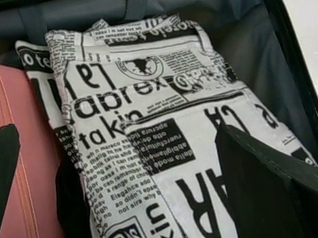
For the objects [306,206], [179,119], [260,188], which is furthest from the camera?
[179,119]

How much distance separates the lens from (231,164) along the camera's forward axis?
133 mm

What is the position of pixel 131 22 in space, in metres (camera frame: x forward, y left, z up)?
(0.379, 0.031, 0.108)

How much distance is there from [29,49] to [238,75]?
22.5cm

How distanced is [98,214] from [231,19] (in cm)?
26.6

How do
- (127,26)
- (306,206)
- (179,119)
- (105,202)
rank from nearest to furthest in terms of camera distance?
(306,206)
(105,202)
(179,119)
(127,26)

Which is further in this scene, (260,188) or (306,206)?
(260,188)

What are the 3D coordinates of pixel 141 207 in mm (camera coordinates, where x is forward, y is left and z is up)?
(257, 13, -64)

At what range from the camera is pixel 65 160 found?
1.065ft

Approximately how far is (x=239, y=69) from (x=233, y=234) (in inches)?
7.11

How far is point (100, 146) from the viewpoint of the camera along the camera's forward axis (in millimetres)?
275

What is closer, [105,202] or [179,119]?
[105,202]

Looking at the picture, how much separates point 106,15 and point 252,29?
0.16 meters

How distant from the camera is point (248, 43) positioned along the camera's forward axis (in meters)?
0.39

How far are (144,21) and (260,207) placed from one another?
0.31 metres

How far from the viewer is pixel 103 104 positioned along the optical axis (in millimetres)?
297

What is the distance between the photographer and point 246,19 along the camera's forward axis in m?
0.39

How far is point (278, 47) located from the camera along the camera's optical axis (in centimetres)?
36.2

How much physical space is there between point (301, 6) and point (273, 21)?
0.15 m

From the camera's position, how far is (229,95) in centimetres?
34.1

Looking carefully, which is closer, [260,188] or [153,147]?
[260,188]

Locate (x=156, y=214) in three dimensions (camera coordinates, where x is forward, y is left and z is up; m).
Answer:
(0.258, 0.002, -0.069)

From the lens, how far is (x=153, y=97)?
31.1 centimetres
